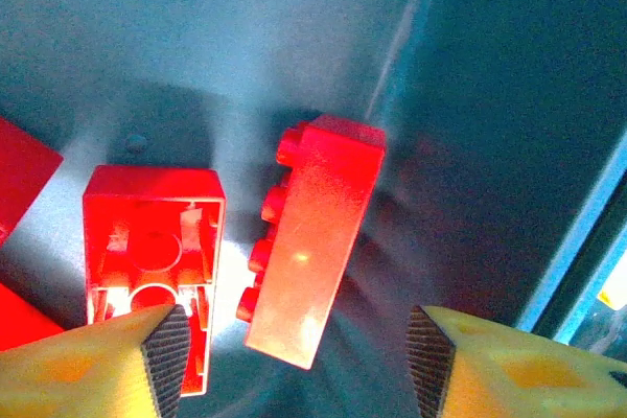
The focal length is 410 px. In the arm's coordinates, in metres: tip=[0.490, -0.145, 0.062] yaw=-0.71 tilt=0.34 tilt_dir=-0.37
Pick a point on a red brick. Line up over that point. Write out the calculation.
Red brick: pixel (314, 239)
Going straight down, the gripper lands at: (281, 290)
Gap right in the image ≈ 0.009 m
Gap up in the image ≈ 0.014 m
Image right, in the arm's axes = (cos(yaw), sin(yaw)) = (cos(-0.71), sin(-0.71)) = (0.758, -0.652)
Image up, in the arm's axes = (-sin(yaw), cos(yaw)) = (0.652, 0.758)
Move = gap right × image right + gap up × image up = 0.009 × (0.758, -0.652) + 0.014 × (0.652, 0.758) = (0.016, 0.005) m
Goal = tip + move = (0.490, -0.145) + (0.016, 0.005) = (0.506, -0.140) m
Length of the move = √(0.016² + 0.005²) = 0.017 m
Lined up before the move (within 0.02 m)? 0.017 < 0.02, so yes
